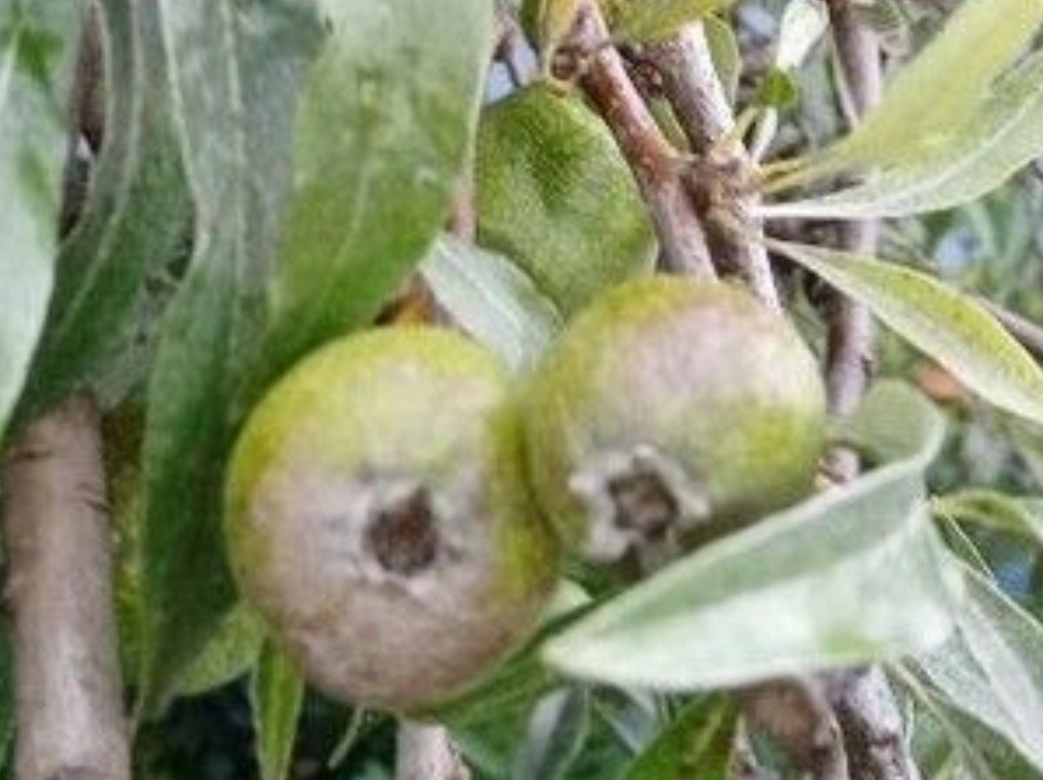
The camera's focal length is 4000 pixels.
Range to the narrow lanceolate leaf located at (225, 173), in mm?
332 mm
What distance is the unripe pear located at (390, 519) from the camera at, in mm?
312 mm
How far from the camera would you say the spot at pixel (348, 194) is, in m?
0.318 m
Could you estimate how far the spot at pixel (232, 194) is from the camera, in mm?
330 mm
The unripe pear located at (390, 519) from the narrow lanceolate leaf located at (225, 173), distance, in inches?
1.4 in
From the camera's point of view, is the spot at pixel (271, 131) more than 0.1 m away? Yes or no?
Yes
